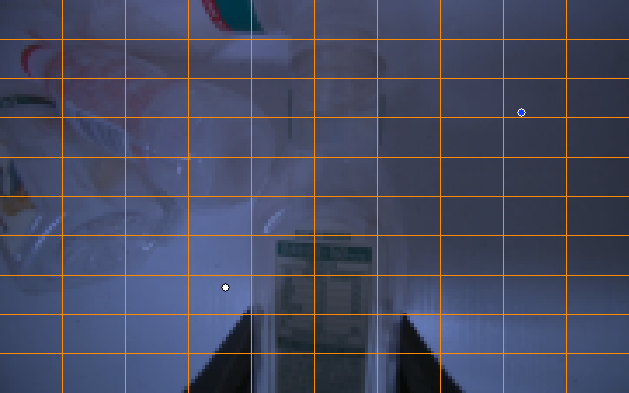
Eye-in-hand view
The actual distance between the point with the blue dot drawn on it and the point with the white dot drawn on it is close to 7.9 in.
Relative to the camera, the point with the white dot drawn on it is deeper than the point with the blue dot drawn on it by 1.6 in.
